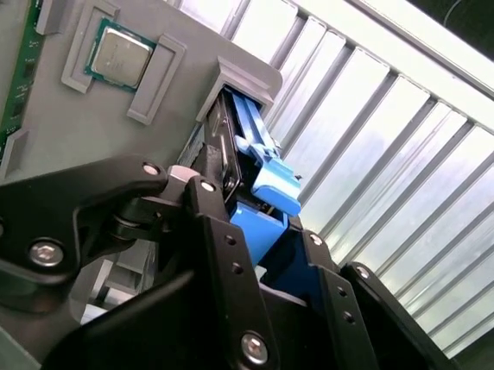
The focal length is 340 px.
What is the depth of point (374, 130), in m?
0.266
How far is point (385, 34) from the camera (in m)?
0.231
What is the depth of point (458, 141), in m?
0.271
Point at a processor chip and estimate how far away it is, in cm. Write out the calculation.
Pixel: (120, 55)
Endpoints: (93, 46), (147, 65)
Size in pixels = √((147 − 93)² + (65 − 46)²) = 57 px
Real size ≈ 3.5 cm
Depth = focal length × real size ÷ size in pixels = 340 × 3.5 ÷ 57 = 20.9 cm
